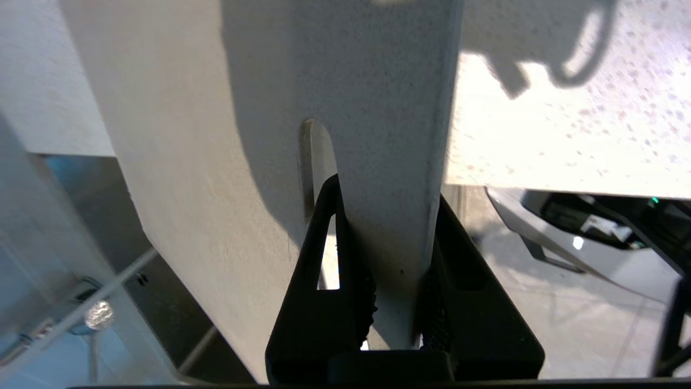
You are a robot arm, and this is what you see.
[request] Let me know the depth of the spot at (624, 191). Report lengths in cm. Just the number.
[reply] 21.6
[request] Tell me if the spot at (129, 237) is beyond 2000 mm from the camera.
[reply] No
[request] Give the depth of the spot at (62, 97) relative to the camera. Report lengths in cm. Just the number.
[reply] 39.0
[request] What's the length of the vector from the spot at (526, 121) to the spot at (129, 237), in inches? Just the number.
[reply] 26.0
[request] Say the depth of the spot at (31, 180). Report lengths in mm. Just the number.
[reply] 521
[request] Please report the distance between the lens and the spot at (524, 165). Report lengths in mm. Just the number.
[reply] 234
